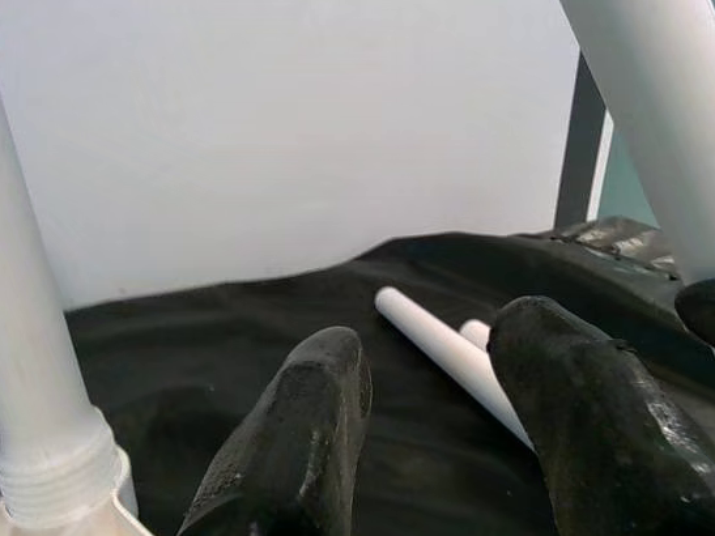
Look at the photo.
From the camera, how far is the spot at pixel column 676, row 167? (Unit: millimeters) 159
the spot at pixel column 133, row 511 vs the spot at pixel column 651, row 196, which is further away spot at pixel column 133, row 511
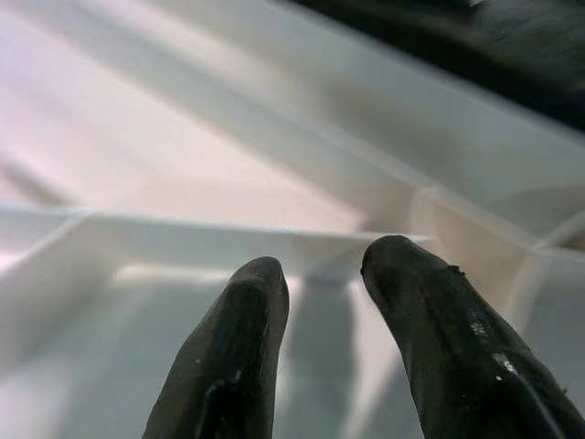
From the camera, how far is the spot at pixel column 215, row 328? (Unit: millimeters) 66
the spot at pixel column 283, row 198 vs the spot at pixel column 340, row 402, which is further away spot at pixel column 283, row 198
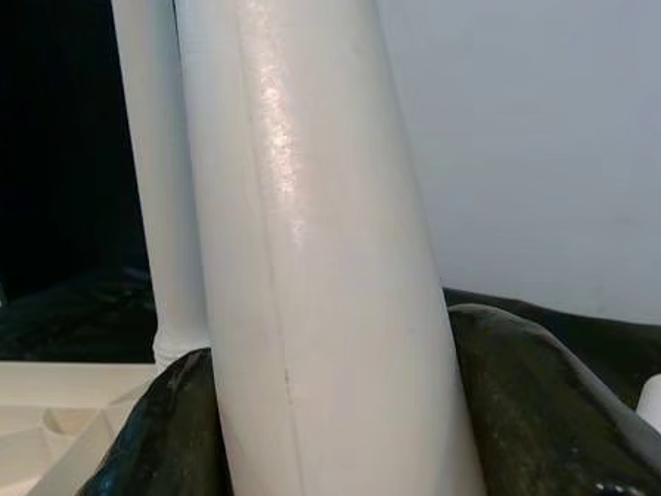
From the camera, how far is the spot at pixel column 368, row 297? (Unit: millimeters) 72
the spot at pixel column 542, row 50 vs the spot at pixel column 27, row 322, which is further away spot at pixel column 27, row 322
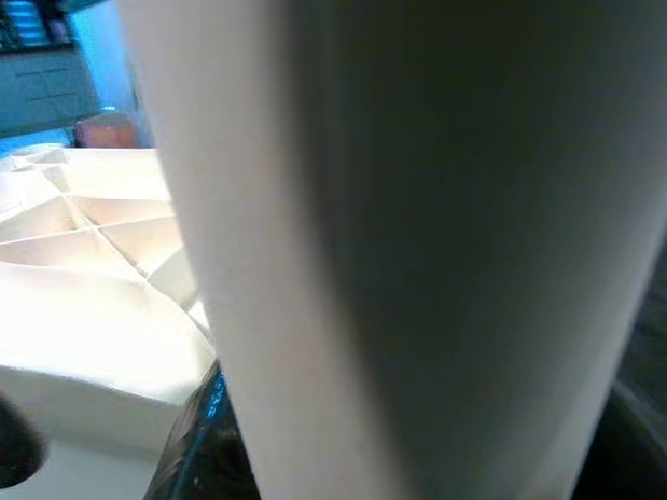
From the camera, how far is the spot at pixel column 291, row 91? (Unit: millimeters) 47
